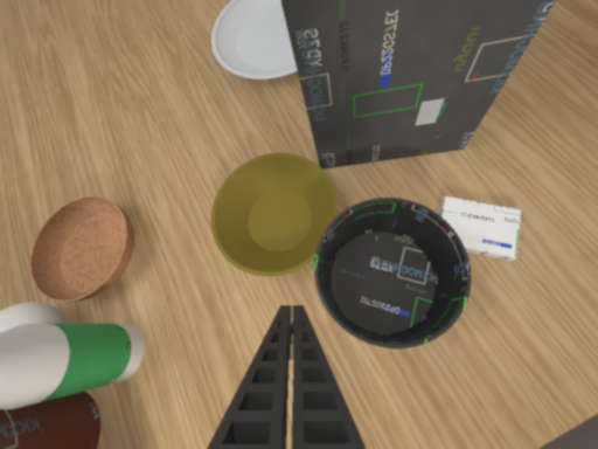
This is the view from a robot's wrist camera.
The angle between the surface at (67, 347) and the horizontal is 89°.
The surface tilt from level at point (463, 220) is 0°.
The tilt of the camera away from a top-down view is 21°.
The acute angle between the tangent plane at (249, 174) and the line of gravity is 42°.
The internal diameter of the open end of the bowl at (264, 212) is 10cm.
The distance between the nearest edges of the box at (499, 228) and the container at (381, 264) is 1cm.
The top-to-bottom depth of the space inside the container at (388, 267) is 6cm.
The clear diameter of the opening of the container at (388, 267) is 8cm.
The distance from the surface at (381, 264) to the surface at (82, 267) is 27cm.
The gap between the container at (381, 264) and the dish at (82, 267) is 17cm.
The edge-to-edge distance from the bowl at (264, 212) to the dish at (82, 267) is 8cm.
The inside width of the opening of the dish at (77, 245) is 9cm.
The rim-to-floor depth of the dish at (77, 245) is 2cm.
